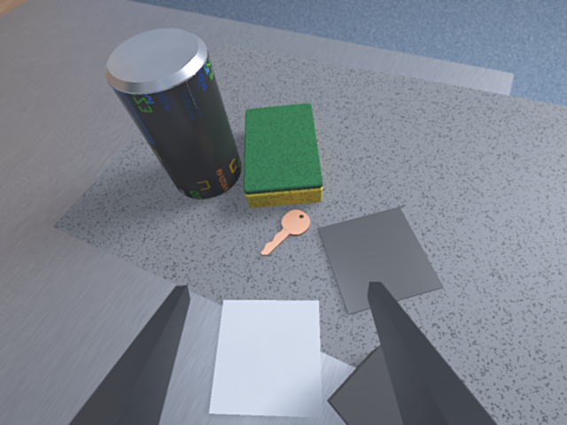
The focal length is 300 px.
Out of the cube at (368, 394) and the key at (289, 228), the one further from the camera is the key.
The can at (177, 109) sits 19.2 cm from the camera.
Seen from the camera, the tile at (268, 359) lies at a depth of 20.4 cm.
